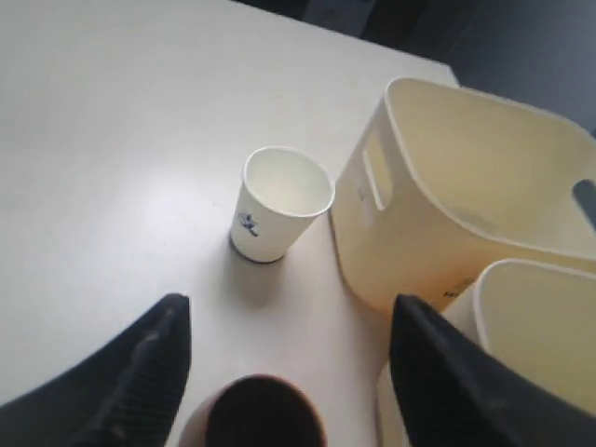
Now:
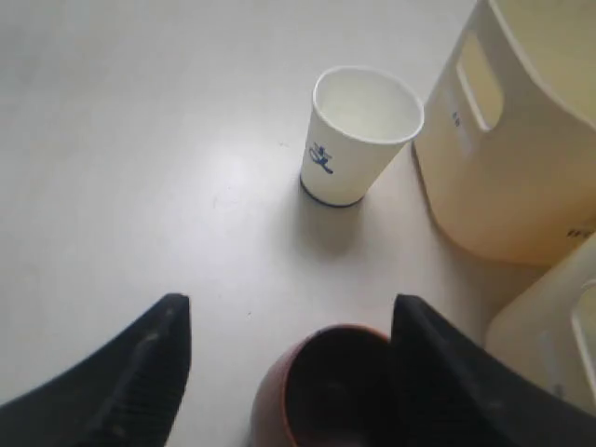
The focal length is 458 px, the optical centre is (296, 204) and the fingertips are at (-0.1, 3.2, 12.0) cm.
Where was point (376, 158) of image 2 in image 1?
[294, 228]
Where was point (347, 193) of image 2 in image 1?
[270, 252]
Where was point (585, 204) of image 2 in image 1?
[453, 273]
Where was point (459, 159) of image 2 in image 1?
[362, 229]
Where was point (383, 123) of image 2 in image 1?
[301, 197]
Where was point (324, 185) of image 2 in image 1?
[250, 245]
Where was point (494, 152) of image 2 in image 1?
[387, 227]
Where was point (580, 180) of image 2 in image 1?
[448, 255]
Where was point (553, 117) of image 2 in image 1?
[426, 208]
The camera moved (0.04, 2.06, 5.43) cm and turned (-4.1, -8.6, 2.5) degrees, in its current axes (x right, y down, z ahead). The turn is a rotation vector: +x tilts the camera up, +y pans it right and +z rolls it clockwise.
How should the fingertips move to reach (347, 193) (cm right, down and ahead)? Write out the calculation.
In image 1: (270, 252)
Lens distortion: small
Without the rotation = (270, 252) rotated by (4.1, 8.6, -2.5) degrees = (340, 219)
Parallax in y = 219 − 193 = 26 px
Pixels from centre = 219 − 204 = 15 px
Depth = (focal length × move down − pixels from centre × move ahead) ÷ parallax = (458 × 2.06 − 15 × 5.43) ÷ 26 = (943.48 − 81.45) ÷ 26 = 862.03 ÷ 26 = 33.2 cm
Right of the camera = (x − centre x) × depth ÷ focal length = (347 − 296) × 33.2 ÷ 458 = 3.7 cm
Down from the camera = (y − centre y) × depth ÷ focal length = (193 − 204) × 33.2 ÷ 458 = -0.8 cm
Offset = (right, down, depth) − fingertips = (3.7, -0.8, 33.2) − (-0.1, 3.2, 12.0) = (3.8, -4.0, 21.2) cm
Between the fingers? no
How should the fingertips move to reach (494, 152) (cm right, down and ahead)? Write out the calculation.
In image 1: (387, 227)
Lens distortion: small
Without the rotation = (387, 227) rotated by (4.1, 8.6, -2.5) degrees = (461, 189)
Parallax in y = 189 − 152 = 37 px
Pixels from centre = 189 − 204 = -15 px
Depth = (focal length × move down − pixels from centre × move ahead) ÷ parallax = (458 × 2.06 − (-15) × 5.43) ÷ 37 = (943.48 − (-81.45)) ÷ 37 = 1024.93 ÷ 37 = 27.7 cm
Right of the camera = (x − centre x) × depth ÷ focal length = (494 − 296) × 27.7 ÷ 458 = 12.0 cm
Down from the camera = (y − centre y) × depth ÷ focal length = (152 − 204) × 27.7 ÷ 458 = -3.1 cm
Offset = (right, down, depth) − fingertips = (12.0, -3.1, 27.7) − (-0.1, 3.2, 12.0) = (12.1, -6.3, 15.7) cm
Between the fingers? no
